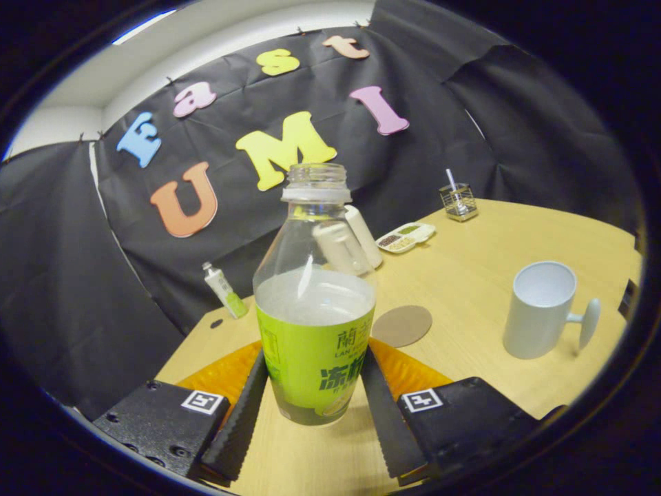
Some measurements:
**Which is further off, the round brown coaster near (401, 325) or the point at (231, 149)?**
the point at (231, 149)

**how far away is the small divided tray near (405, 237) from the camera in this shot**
around 618 mm

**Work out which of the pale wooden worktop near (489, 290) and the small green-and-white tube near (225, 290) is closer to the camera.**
the pale wooden worktop

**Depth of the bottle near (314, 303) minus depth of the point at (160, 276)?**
around -634 mm

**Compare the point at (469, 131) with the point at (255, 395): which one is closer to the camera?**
the point at (255, 395)

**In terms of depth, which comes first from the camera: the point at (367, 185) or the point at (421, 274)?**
the point at (421, 274)

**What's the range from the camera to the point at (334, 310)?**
around 89 mm

